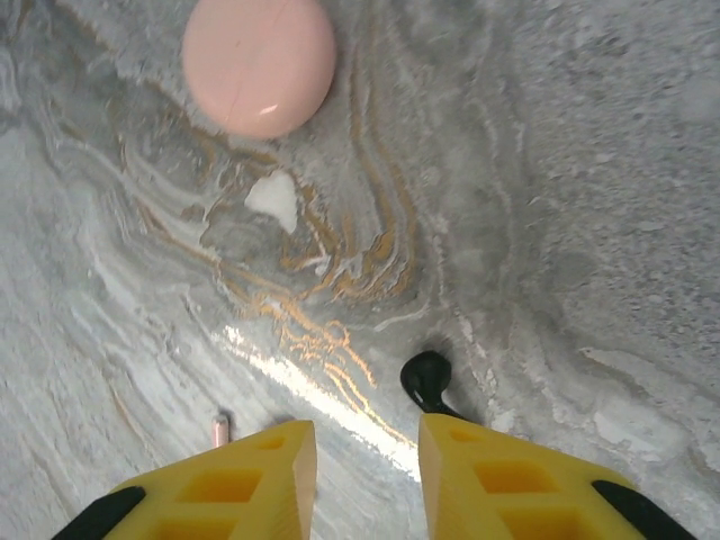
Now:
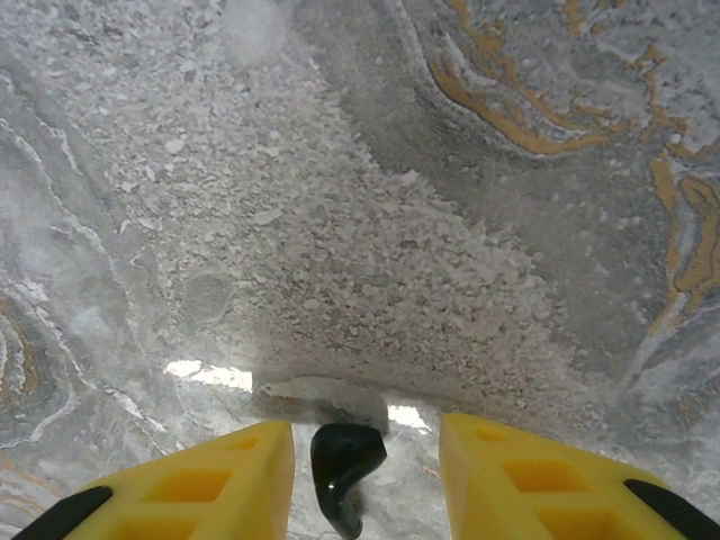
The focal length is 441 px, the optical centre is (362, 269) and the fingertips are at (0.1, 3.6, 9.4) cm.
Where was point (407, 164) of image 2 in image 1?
out of view
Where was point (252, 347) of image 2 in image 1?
[590, 315]
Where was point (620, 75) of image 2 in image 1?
out of view
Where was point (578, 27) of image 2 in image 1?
out of view
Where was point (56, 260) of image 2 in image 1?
[469, 208]
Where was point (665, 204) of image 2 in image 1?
out of view
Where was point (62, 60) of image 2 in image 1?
[548, 81]
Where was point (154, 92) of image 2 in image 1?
[605, 120]
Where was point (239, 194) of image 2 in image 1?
[636, 204]
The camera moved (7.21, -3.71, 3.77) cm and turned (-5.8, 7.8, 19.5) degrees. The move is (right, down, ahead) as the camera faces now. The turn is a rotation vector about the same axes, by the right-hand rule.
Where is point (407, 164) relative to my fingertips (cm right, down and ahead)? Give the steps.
Match in image 1: out of view, so can't triangulate
Estimated depth: about 8.5 cm
Right of the camera = (x - centre x) * depth / focal length = (407 - 362) * 8.5 / 441 = 0.9 cm
Down from the camera = (y - centre y) * depth / focal length = (164 - 269) * 8.5 / 441 = -2.0 cm
Offset = (right, down, depth) - fingertips = (0.9, -2.0, 8.5) - (0.1, 3.6, 9.4) = (0.8, -5.6, -0.9) cm
Is that point where the fingertips would close? no
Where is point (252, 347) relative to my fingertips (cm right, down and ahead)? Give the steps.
Match in image 1: (590, 315)
Lens distortion: small
Corrected for the turn = (590, 315) rotated by (5.8, -7.8, -19.5) degrees = (515, 205)
Shift in x = 515 - 252 = 263 px
Pixels from centre = 515 - 362 = 153 px
Depth = (focal length * move right - pixels from centre * move ahead) / shift = (441 * 7.21 - 153 * 3.77) / 263 = (3179.61 - 576.81) / 263 = 2602.8 / 263 = 9.9 cm
Right of the camera = (x - centre x) * depth / focal length = (252 - 362) * 9.9 / 441 = -2.5 cm
Down from the camera = (y - centre y) * depth / focal length = (347 - 269) * 9.9 / 441 = 1.8 cm
Offset = (right, down, depth) - fingertips = (-2.5, 1.8, 9.9) - (0.1, 3.6, 9.4) = (-2.6, -1.8, 0.5) cm
Is that point where the fingertips would close? maybe
